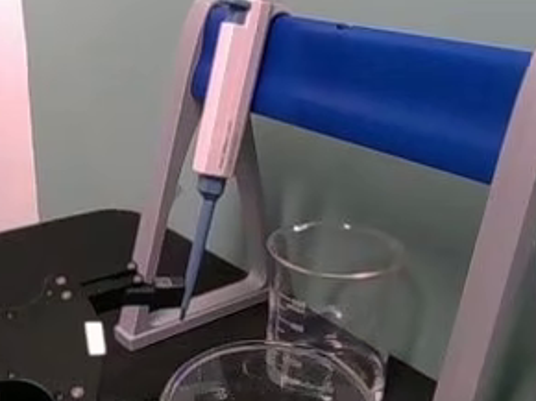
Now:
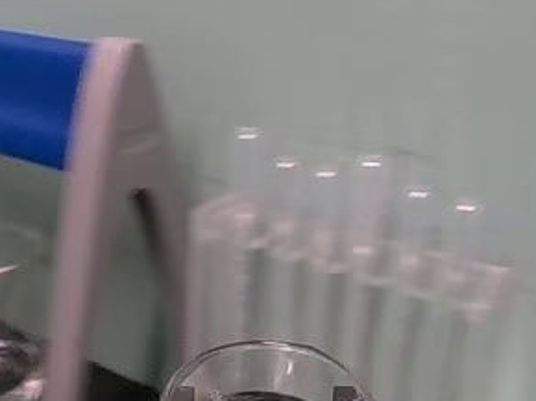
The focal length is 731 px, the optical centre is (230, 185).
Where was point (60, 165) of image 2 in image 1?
[475, 175]
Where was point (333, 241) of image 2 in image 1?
out of view
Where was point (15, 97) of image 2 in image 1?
[428, 102]
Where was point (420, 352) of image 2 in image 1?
out of view
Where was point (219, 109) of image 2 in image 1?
out of view
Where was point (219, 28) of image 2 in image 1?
out of view
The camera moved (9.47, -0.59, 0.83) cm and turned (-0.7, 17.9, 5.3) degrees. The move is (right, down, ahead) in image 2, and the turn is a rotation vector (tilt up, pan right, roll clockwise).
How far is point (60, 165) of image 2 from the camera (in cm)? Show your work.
Match in image 1: (475, 175)
Lens distortion: small
With the camera's turn undone = (475, 175) rotated by (0.7, -17.9, -5.3) degrees = (236, 156)
Parallax in x = 236 − 60 = 176 px
Pixels from centre = 236 − 230 = 6 px
Depth = (focal length × move right − pixels from centre × move ahead) ÷ parallax = (731 × 9.47 − 6 × 0.83) ÷ 176 = (6922.57 − 4.98) ÷ 176 = 6917.59 ÷ 176 = 39.3 cm
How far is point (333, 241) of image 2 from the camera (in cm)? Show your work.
Match in image 1: out of view, so can't triangulate
Depth ≈ 36.4 cm
